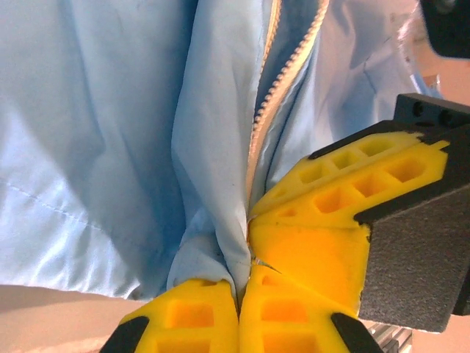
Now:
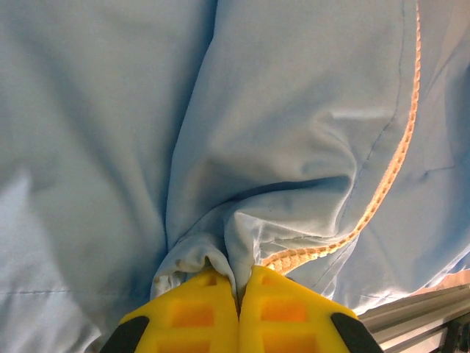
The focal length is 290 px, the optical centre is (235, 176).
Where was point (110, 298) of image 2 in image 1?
moved
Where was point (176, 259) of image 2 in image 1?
moved
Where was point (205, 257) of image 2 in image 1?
moved
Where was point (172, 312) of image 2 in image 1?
on the gripper
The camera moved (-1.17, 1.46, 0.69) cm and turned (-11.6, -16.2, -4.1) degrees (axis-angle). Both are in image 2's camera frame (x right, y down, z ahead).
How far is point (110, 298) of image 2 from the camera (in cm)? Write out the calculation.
Same point in image 1: it moved, so can't triangulate
Depth ≈ 10.0 cm
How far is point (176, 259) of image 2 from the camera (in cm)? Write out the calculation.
Same point in image 1: it moved, so can't triangulate
Depth ≈ 9.4 cm
